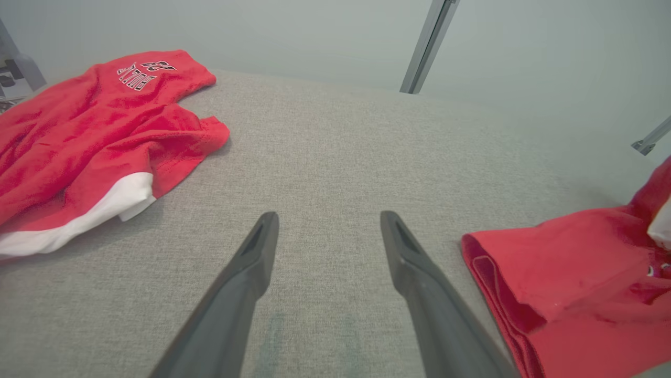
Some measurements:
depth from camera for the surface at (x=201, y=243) 7.0 inches, roughly.
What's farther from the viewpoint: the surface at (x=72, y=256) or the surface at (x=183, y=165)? The surface at (x=183, y=165) is the farther one.
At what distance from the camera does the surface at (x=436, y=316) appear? Close to 2.4 inches.
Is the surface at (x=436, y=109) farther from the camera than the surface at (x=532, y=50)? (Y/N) N
